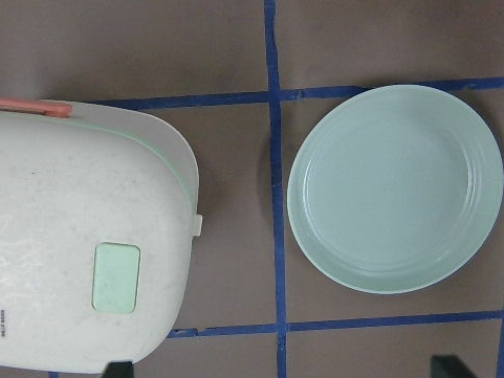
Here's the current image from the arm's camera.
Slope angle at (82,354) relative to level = 15°
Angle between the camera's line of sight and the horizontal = 75°
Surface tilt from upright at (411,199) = 88°
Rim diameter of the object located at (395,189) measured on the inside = 18.6 centimetres
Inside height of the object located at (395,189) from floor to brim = 1.3 centimetres
